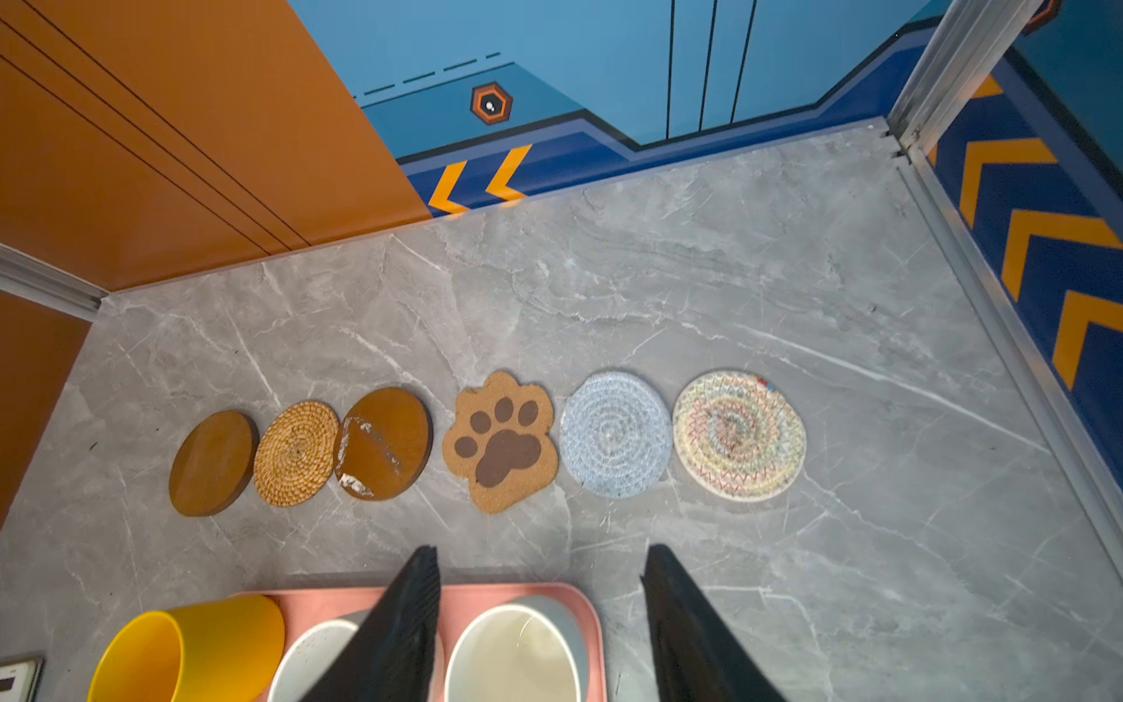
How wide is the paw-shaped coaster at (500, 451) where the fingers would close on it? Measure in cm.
about 11.4 centimeters
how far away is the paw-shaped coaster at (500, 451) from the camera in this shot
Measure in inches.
about 15.0 inches
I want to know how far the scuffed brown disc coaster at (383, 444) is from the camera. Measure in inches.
about 16.0 inches
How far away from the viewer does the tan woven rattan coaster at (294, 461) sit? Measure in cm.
about 43.2 centimeters
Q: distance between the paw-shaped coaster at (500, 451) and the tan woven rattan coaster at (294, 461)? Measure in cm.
about 23.9 centimeters
